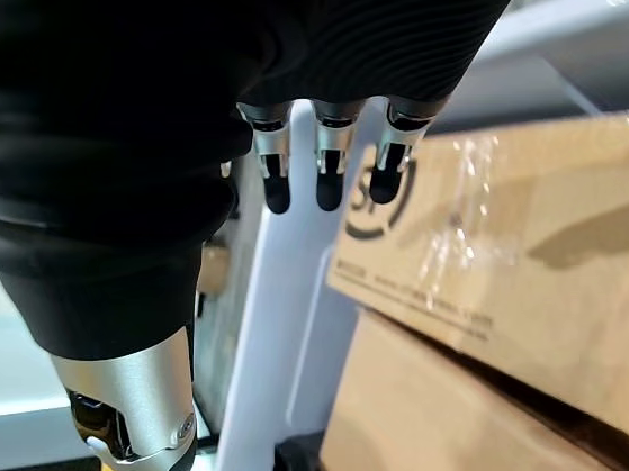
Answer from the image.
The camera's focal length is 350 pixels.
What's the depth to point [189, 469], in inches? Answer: 4 in
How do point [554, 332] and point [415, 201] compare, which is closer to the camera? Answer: point [554, 332]
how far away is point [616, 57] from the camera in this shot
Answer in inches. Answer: 7 in
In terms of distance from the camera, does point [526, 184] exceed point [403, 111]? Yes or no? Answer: yes
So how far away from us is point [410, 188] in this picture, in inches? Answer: 11 in
